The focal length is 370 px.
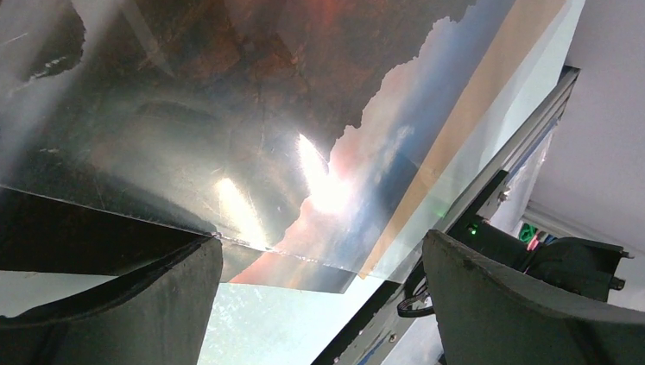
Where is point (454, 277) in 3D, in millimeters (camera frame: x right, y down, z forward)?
(40, 29, 111)

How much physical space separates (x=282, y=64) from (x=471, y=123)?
21.5 centimetres

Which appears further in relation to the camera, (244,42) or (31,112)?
(244,42)

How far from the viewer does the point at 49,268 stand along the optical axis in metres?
0.105

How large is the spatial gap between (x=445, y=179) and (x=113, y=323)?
11.08 inches

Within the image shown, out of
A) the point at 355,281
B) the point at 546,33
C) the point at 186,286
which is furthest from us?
the point at 546,33

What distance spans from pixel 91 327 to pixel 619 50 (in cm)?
62.3

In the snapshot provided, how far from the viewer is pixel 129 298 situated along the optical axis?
0.082 metres

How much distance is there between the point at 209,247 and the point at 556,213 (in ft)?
2.434

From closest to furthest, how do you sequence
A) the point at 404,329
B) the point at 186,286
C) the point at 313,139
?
the point at 186,286 → the point at 313,139 → the point at 404,329

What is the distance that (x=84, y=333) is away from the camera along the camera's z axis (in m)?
0.066

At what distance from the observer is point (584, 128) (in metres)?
0.569

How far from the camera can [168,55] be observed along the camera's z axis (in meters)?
0.102

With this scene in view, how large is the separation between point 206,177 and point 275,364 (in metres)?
0.162

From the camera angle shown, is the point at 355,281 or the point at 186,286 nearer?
the point at 186,286

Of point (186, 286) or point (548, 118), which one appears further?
point (548, 118)

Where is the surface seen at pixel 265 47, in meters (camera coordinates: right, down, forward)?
(-0.019, -0.045, 0.124)

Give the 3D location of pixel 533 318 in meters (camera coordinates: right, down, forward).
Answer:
(0.040, 0.026, 0.070)

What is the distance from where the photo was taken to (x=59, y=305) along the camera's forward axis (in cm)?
7.6

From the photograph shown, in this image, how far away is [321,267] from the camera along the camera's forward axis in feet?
0.733

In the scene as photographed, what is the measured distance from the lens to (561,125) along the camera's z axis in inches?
23.23

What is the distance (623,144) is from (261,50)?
24.57 inches

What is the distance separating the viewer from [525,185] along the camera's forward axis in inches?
23.79
